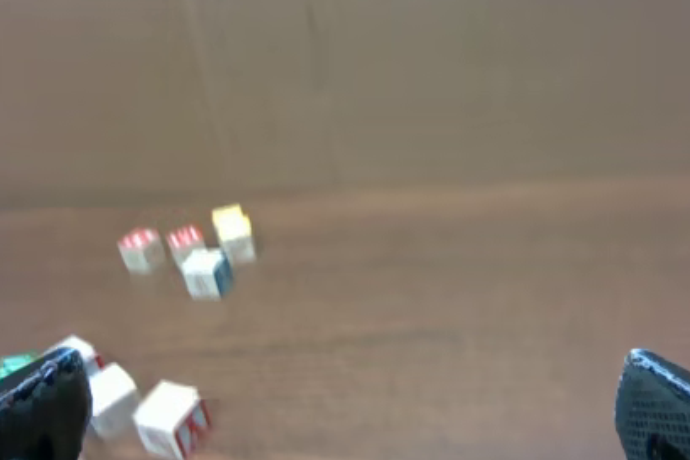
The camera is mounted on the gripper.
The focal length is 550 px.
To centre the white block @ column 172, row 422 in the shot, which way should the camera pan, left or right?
left
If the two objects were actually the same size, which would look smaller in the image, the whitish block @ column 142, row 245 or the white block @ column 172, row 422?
the whitish block
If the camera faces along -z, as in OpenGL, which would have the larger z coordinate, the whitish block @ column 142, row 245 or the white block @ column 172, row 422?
the white block
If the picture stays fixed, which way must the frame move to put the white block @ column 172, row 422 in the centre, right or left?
left
